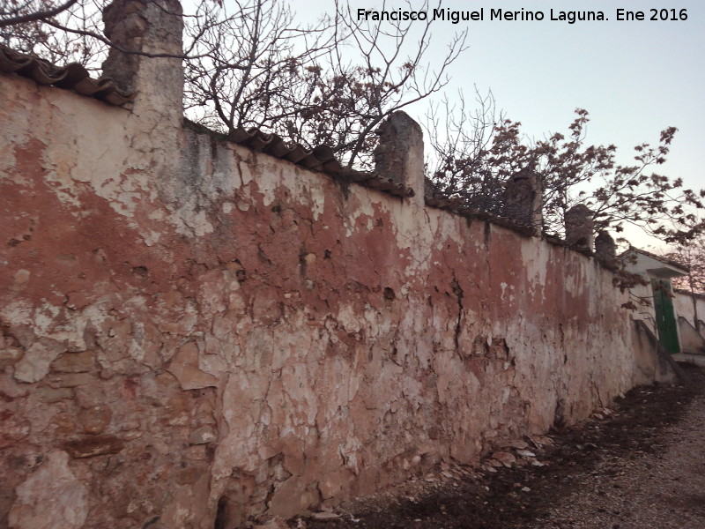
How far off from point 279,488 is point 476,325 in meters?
2.86

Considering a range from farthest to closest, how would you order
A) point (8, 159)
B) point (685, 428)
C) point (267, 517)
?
point (685, 428) > point (267, 517) > point (8, 159)

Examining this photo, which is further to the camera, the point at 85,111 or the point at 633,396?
the point at 633,396

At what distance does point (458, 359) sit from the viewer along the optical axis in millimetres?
5375

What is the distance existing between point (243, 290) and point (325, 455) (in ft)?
4.65

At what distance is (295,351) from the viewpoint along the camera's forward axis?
3.77 metres

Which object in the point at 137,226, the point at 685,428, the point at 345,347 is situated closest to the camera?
the point at 137,226

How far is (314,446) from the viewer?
384 cm

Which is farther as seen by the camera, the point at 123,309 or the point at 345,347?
the point at 345,347

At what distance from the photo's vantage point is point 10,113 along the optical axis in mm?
2498

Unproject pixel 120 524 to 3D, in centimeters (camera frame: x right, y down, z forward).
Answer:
(-119, 133, 275)

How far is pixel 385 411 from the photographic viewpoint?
449 cm

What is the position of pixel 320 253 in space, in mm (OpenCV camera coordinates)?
(-241, -82, 4004)

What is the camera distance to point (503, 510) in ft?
14.6

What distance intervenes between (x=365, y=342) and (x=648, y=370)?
8.62m

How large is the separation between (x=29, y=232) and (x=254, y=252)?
1.33m

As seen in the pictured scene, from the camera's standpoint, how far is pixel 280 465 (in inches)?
142

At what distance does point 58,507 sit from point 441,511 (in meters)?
2.80

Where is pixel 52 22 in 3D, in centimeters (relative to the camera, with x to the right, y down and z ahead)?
(-150, -121, 267)

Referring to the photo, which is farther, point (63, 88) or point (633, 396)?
point (633, 396)

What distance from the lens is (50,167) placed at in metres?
2.61

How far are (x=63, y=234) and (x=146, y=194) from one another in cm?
50

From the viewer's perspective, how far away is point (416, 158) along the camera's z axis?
516 cm
